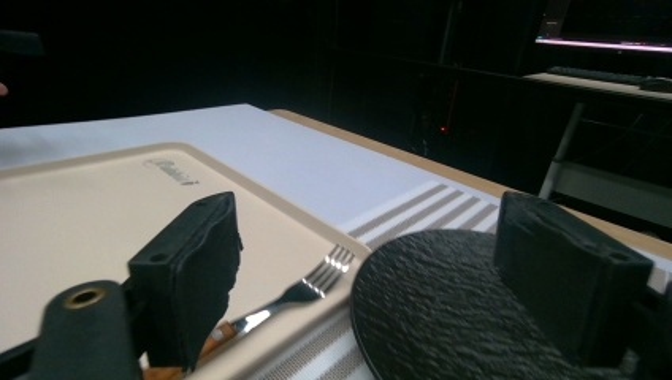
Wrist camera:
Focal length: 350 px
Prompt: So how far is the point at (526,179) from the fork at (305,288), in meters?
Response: That's roughly 1.727 m.

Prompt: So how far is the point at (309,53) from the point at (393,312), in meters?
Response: That's roughly 1.259 m.

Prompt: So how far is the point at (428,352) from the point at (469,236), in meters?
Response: That's roughly 0.136 m.

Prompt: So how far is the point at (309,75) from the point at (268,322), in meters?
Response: That's roughly 1.246 m.

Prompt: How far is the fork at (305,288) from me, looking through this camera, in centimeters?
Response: It's roughly 26.0 cm from the lens.

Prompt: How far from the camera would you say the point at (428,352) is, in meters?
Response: It's about 0.206 m away.

